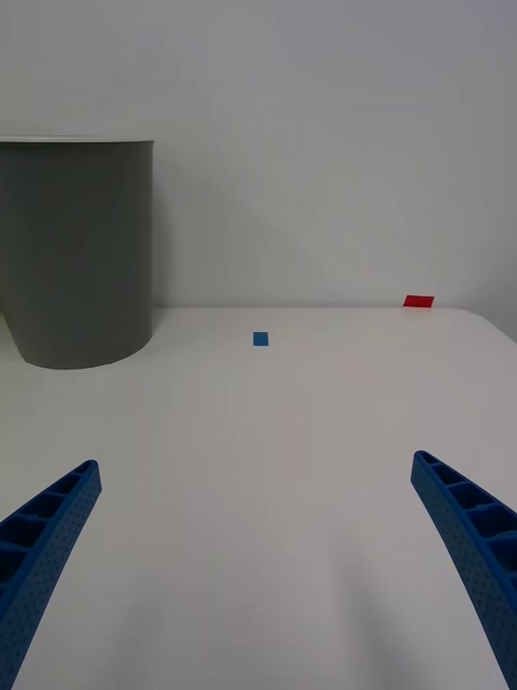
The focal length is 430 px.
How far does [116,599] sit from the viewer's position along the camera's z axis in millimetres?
240

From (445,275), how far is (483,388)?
0.240 meters

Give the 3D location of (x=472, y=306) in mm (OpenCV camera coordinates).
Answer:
(342, -65, 661)

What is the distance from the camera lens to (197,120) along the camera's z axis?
1.685 feet

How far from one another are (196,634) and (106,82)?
1.815ft

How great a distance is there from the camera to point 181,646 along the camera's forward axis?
21.9 centimetres

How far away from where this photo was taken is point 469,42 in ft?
1.595

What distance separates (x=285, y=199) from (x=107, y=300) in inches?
10.89

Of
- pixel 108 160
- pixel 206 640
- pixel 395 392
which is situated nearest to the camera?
pixel 206 640

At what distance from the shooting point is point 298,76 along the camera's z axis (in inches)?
19.53

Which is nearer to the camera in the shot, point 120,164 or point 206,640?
point 206,640

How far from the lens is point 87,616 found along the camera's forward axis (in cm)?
23.2

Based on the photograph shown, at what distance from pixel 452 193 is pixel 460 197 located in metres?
0.013

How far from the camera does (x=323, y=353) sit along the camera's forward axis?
1.695ft

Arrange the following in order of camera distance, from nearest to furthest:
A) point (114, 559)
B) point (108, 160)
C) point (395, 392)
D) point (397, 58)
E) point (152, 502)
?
point (114, 559) → point (152, 502) → point (108, 160) → point (395, 392) → point (397, 58)

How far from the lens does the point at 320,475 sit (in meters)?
0.332

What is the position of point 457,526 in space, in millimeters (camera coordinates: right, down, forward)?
(53, 47, 110)

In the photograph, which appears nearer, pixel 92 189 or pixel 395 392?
pixel 92 189

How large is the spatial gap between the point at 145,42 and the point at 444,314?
0.532 m

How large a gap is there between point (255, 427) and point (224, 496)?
85 mm

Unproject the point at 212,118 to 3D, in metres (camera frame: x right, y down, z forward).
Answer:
(-0.051, -0.281, 0.513)

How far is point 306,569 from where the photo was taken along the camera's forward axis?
26.0 centimetres

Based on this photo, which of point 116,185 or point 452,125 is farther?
point 452,125
